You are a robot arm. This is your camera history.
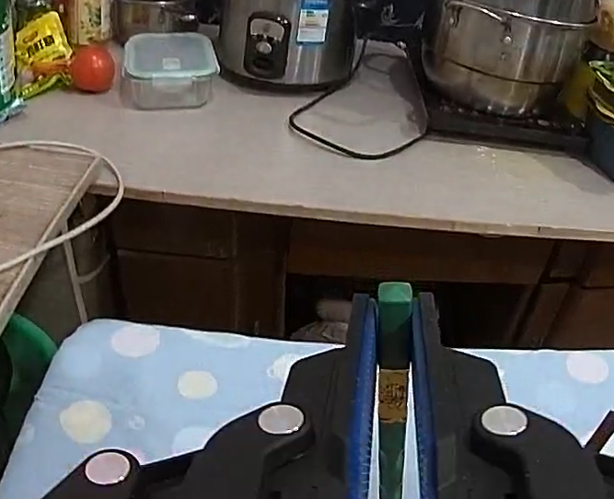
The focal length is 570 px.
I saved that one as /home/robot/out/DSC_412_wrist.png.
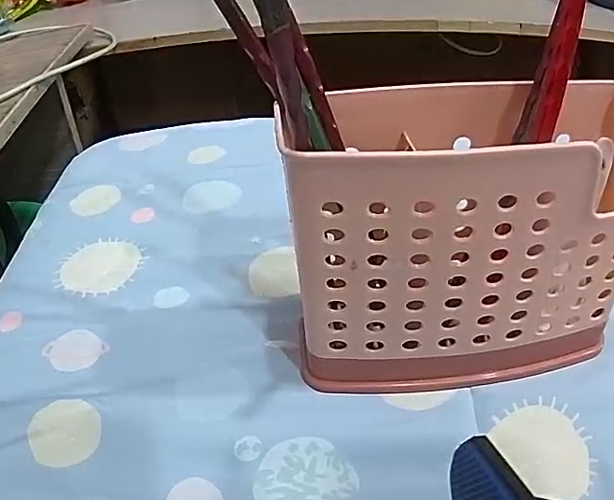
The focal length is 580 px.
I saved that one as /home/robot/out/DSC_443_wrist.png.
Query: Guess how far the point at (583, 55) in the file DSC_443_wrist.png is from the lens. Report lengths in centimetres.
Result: 81.8
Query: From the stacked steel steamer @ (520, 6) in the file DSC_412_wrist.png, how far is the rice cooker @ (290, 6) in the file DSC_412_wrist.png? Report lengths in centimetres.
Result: 35.2
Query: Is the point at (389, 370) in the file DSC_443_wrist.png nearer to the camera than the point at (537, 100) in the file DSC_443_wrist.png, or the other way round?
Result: point at (537, 100) in the file DSC_443_wrist.png
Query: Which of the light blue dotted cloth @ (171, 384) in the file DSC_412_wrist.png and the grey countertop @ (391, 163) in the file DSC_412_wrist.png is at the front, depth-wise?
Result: light blue dotted cloth
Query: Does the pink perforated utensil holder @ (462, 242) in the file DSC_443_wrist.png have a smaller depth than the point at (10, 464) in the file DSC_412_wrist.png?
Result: yes
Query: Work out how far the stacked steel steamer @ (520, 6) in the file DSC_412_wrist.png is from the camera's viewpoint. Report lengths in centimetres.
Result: 71.8
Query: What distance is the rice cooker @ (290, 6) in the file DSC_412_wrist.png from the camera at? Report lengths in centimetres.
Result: 81.9
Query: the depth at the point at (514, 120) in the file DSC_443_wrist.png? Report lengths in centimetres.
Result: 27.9
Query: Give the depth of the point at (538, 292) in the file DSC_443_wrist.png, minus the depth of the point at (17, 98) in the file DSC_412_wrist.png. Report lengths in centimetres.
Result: -49.7
